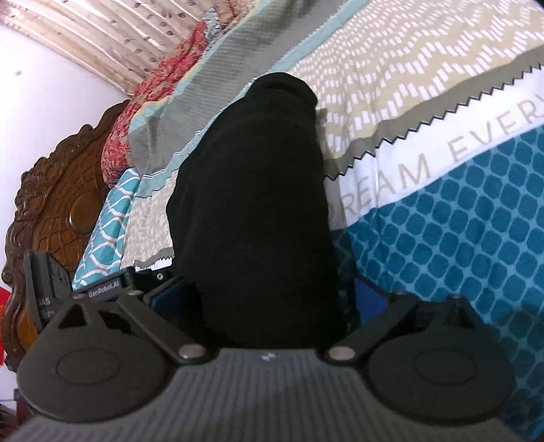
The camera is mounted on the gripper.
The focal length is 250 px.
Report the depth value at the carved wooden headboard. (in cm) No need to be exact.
90 centimeters
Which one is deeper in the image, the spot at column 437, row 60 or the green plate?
Green plate not visible
